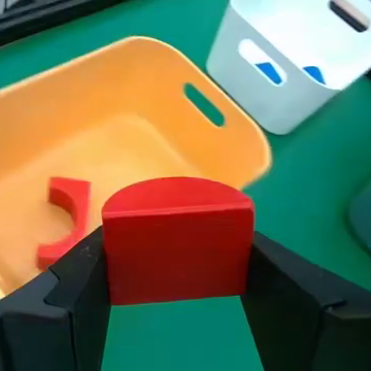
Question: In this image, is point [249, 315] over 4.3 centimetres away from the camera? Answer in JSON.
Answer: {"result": true}

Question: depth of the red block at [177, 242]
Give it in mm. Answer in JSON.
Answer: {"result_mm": 86}

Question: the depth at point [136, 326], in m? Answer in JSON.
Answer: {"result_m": 0.232}

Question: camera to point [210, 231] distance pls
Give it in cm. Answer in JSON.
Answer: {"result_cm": 8.7}

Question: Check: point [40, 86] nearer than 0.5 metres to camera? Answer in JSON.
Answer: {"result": true}

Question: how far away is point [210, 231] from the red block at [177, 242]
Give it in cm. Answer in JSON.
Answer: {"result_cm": 0.9}

